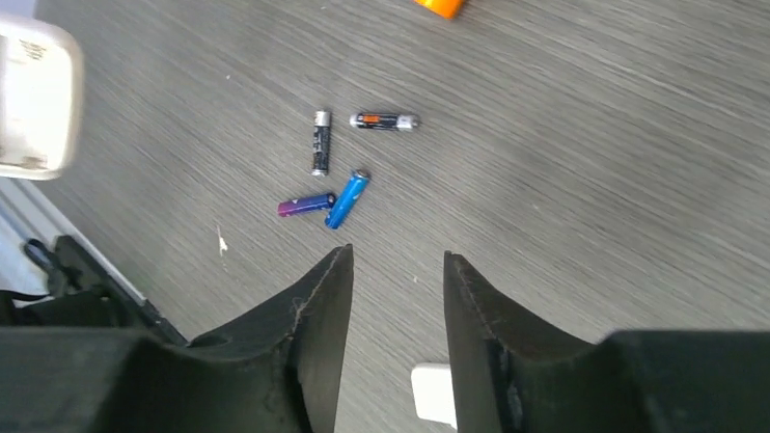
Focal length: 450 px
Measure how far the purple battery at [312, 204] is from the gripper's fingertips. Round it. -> Looks like 6 inches.
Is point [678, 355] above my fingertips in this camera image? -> No.
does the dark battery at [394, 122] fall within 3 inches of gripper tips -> No.
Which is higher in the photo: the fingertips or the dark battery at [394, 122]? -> In the photo, the dark battery at [394, 122] appears higher than the fingertips.
